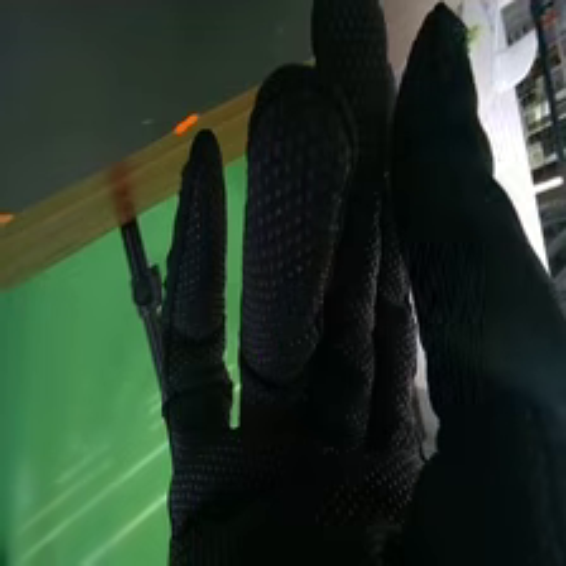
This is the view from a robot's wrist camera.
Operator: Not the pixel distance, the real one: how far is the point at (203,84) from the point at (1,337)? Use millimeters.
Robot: 1257mm
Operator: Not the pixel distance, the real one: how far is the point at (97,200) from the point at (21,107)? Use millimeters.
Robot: 129mm
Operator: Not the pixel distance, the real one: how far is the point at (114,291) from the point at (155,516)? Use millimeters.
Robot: 532mm
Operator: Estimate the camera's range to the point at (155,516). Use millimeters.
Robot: 1144mm
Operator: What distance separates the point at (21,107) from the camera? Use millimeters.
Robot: 160mm
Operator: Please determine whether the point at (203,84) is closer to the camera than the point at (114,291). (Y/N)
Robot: Y
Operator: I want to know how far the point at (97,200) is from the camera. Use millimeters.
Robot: 282mm
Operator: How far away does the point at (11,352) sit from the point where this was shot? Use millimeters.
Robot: 1025mm
